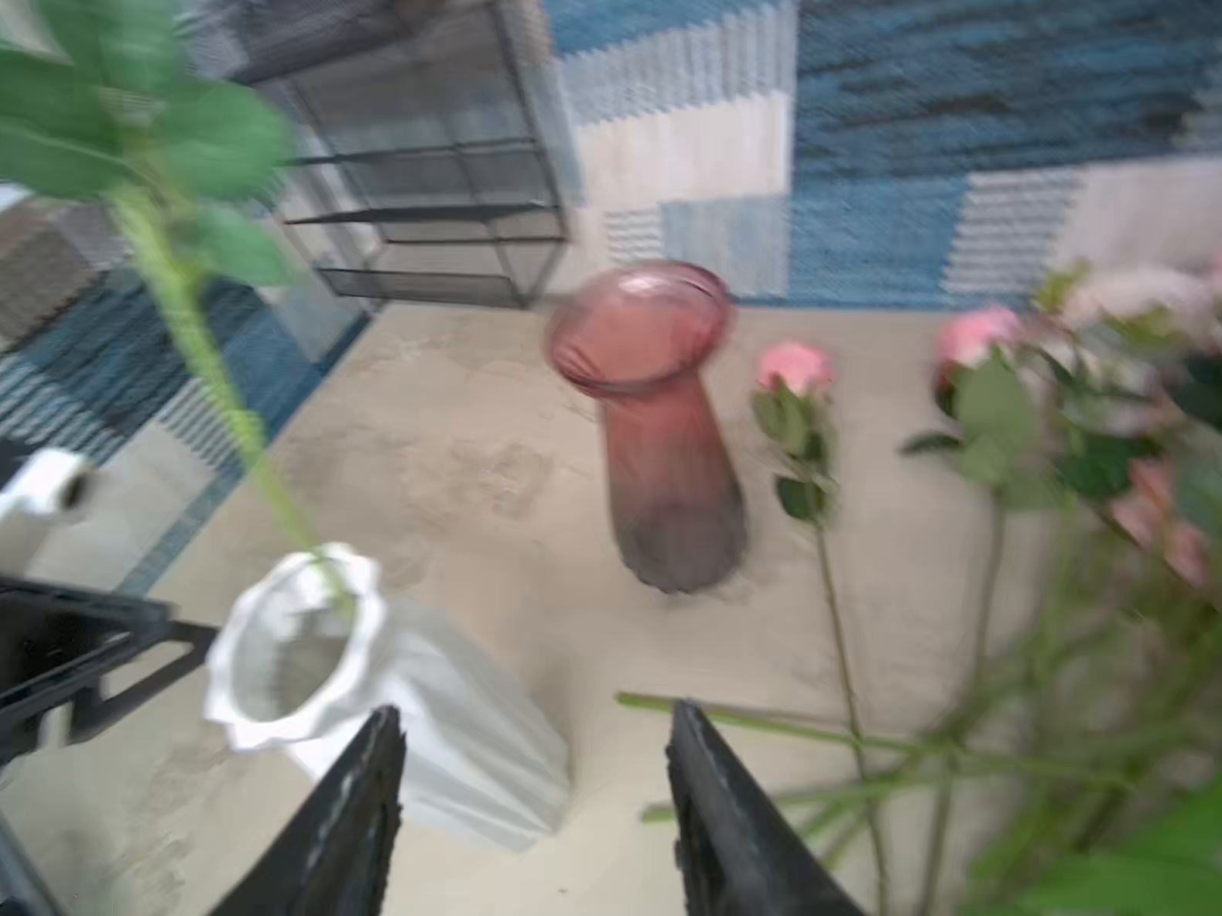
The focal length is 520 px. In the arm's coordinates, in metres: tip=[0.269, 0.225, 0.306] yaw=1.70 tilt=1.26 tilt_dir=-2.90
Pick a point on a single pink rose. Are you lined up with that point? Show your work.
Single pink rose: pixel (797, 368)
Spot straight below the gripper: (693, 911)
Error right in the picture ≈ 0.163 m
Error up in the picture ≈ 0.328 m
Picture right, in the arm's axes = (cos(yaw), sin(yaw)) = (cos(1.70), sin(1.70)) = (-0.129, 0.992)
Picture up, in the arm's axes = (-sin(yaw), cos(yaw)) = (-0.992, -0.129)
Move = error right * picture right + error up * picture up = 0.163 * (-0.129, 0.992) + 0.328 * (-0.992, -0.129) = (-0.346, 0.119) m
Target = tip + move = (0.269, 0.225) + (-0.346, 0.119) = (-0.077, 0.344) m
Distance to move = sqrt((-0.346)^2 + 0.119^2) = 0.366 m
Lined up (within 0.02 m)? 0.366 >= 0.02, so no
